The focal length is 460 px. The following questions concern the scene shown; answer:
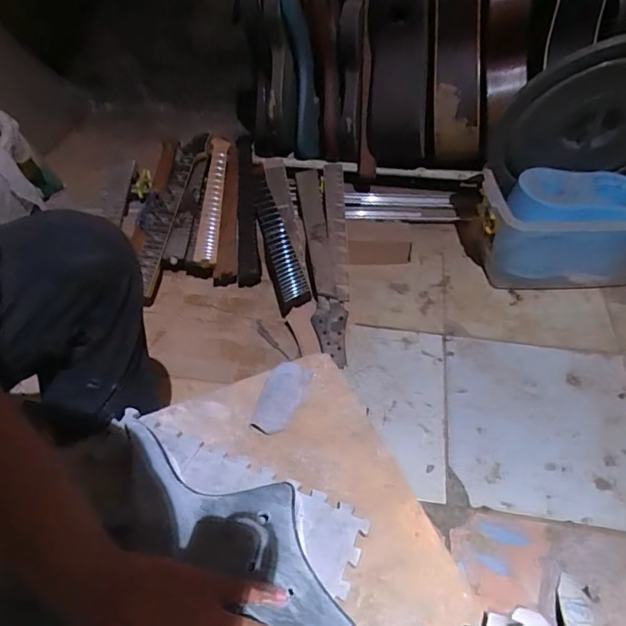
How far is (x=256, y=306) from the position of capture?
3.792 feet

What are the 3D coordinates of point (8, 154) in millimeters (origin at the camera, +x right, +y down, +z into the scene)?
(-781, -408, 1173)

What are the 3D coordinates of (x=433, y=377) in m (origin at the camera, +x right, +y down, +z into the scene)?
(0.271, 0.145, 1.028)

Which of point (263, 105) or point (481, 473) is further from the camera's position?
point (263, 105)

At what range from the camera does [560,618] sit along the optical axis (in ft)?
2.403

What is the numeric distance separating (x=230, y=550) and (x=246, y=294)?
32.88 inches

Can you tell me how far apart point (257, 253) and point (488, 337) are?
2.038 feet

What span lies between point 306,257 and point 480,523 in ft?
2.243

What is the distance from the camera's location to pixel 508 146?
3.592 feet

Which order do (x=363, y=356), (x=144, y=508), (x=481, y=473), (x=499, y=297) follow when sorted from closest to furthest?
(x=144, y=508) < (x=481, y=473) < (x=363, y=356) < (x=499, y=297)

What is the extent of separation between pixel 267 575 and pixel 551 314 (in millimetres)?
977

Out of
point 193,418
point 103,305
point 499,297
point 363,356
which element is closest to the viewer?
point 103,305

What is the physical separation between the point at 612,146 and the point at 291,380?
3.221 ft

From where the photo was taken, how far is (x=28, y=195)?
1171 mm

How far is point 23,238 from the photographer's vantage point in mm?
428

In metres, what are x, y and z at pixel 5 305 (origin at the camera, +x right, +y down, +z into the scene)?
(-0.286, -0.007, 0.424)

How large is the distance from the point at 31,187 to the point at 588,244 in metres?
1.363

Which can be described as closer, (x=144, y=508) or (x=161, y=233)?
(x=144, y=508)

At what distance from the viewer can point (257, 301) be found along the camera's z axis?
1.167m

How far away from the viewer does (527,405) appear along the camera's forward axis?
972 mm

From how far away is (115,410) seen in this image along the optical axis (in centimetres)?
53.6

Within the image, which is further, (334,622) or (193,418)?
(193,418)

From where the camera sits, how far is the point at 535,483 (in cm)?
86.8
